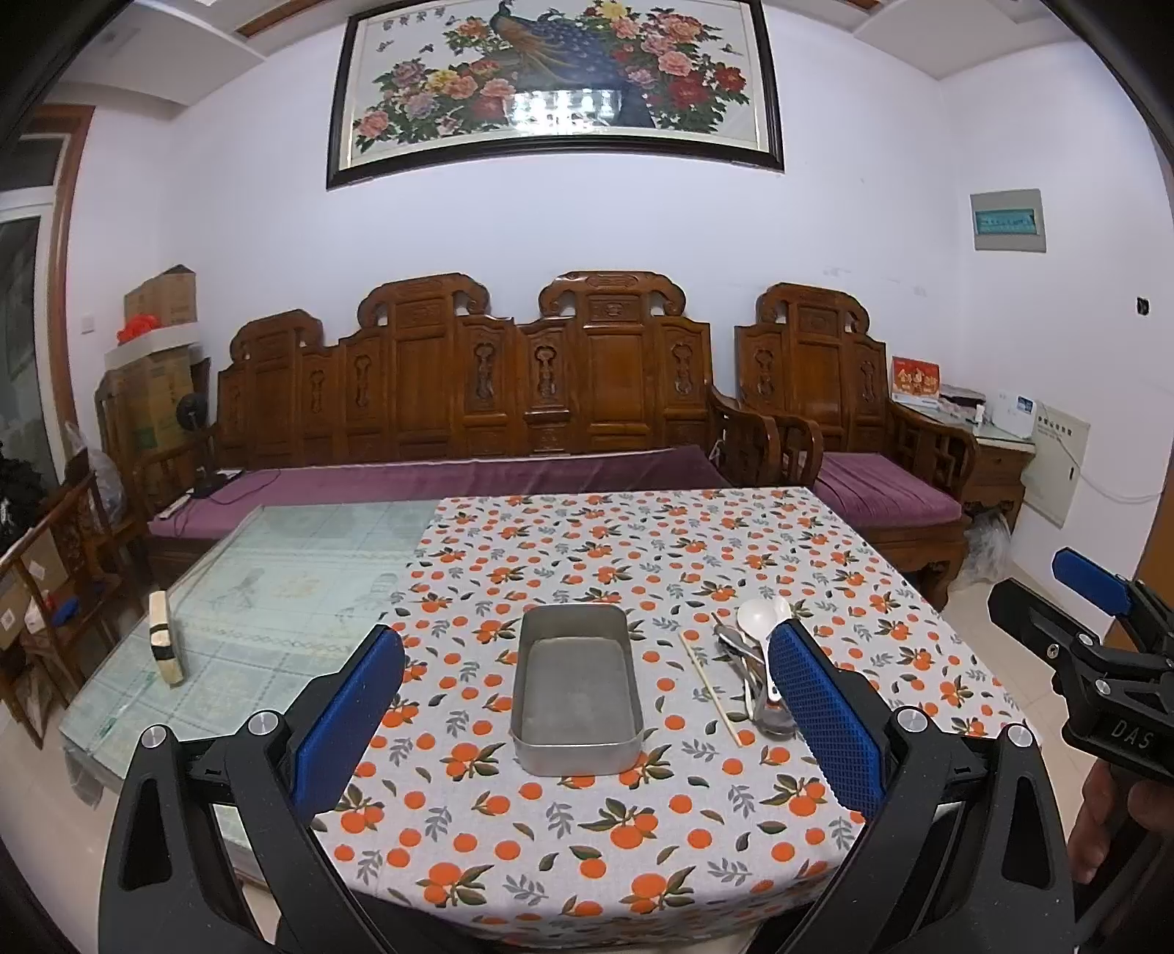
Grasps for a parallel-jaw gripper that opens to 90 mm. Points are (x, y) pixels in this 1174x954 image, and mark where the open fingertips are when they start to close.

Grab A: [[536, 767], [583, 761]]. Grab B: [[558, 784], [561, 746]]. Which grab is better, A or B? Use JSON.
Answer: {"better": "B", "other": "too_narrow"}

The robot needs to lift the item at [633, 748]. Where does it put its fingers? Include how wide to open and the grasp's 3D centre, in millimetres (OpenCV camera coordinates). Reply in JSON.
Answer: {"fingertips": [[569, 742], [591, 788]], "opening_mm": 58, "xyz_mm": [-6, 241, 361]}

